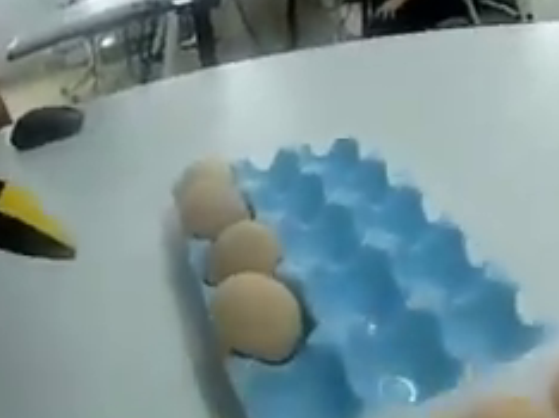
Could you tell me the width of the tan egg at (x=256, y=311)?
42mm

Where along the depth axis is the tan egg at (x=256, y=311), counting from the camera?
That's 217mm.

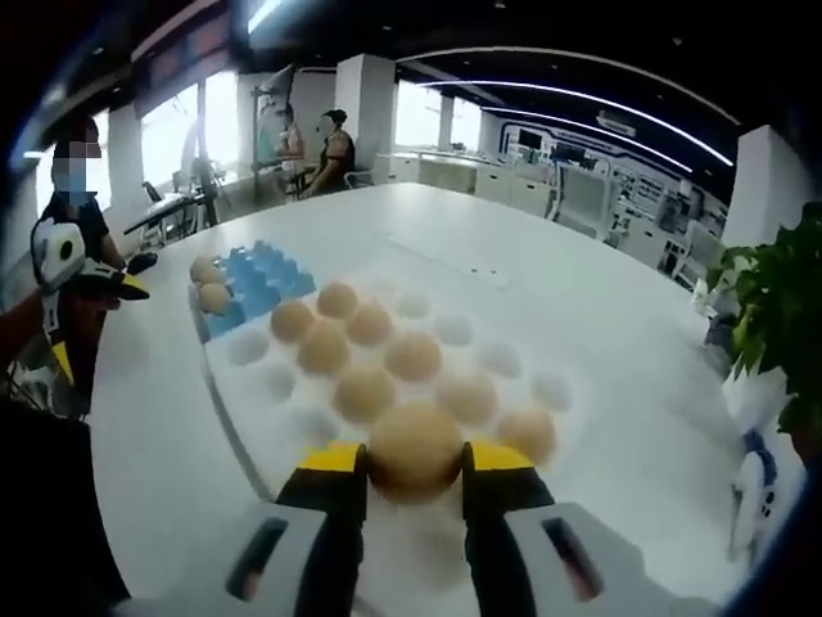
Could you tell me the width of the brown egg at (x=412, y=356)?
43mm

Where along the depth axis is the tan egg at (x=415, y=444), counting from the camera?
That's 102mm.

